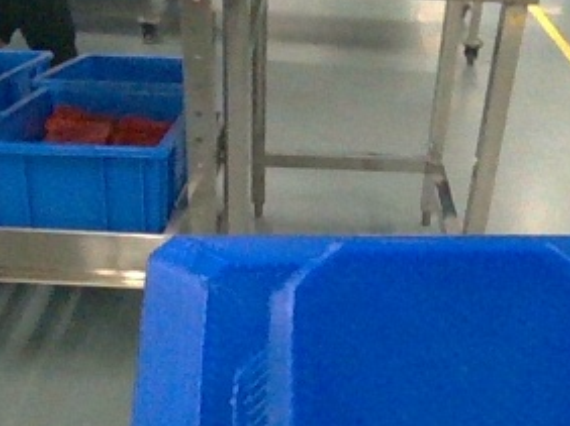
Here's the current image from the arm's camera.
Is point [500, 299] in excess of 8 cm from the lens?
No

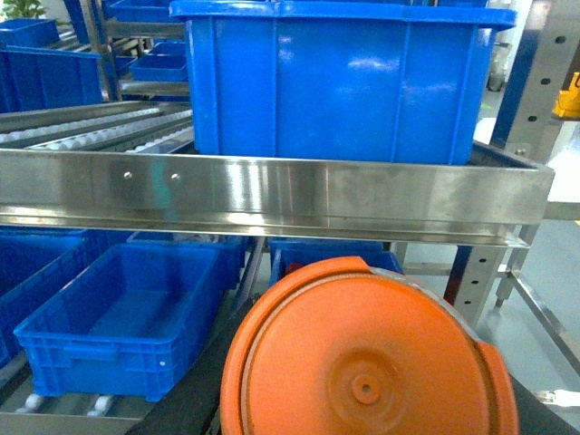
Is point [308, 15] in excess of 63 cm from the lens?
No

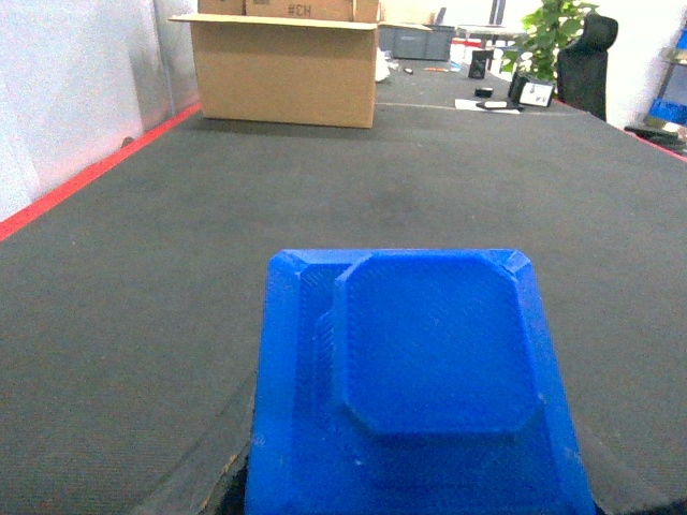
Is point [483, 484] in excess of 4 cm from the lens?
Yes

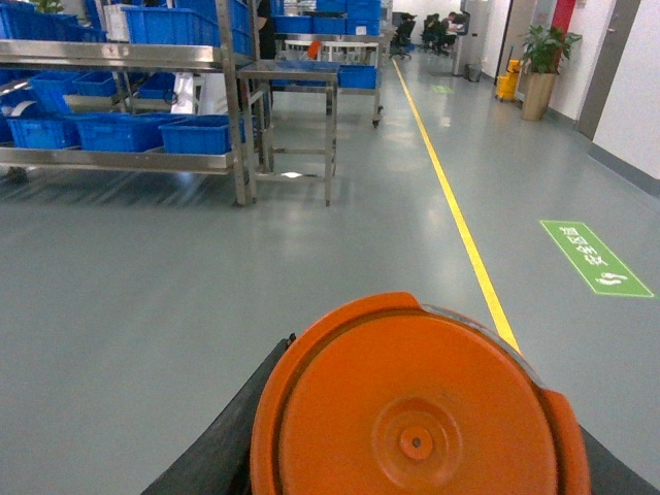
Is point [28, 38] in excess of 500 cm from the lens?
No

